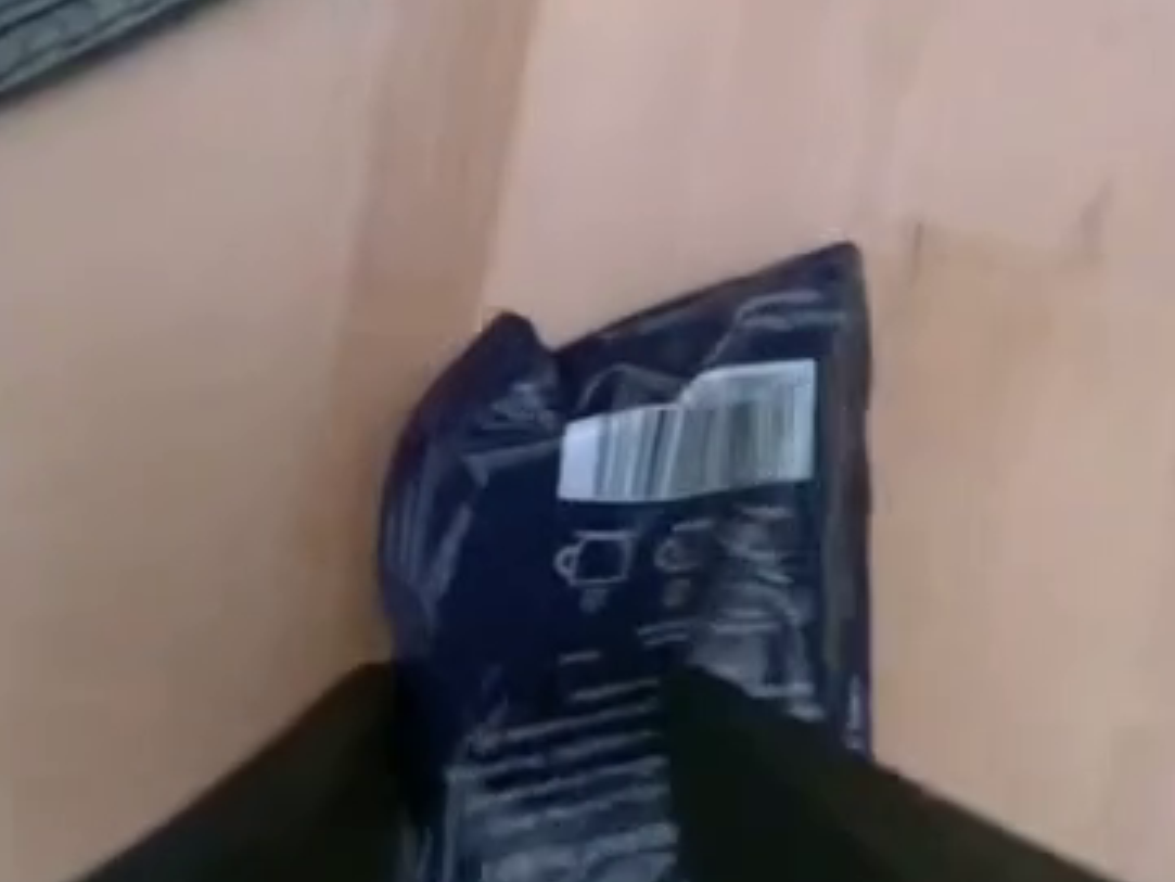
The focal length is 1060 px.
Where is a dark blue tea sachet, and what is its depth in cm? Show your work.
Pixel: (655, 561)
Opposite edges: (392, 639), (867, 639)
Span in pixels = 867 − 392 = 475 px
Real span ≈ 4.8 cm
Depth = focal length × real span ÷ span in pixels = 1060 × 4.8 ÷ 475 = 10.7 cm
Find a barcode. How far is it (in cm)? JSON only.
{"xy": [691, 437], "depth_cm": 9.7}
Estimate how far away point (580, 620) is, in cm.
9.7
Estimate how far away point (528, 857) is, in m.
0.099
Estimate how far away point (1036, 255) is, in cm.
11.9
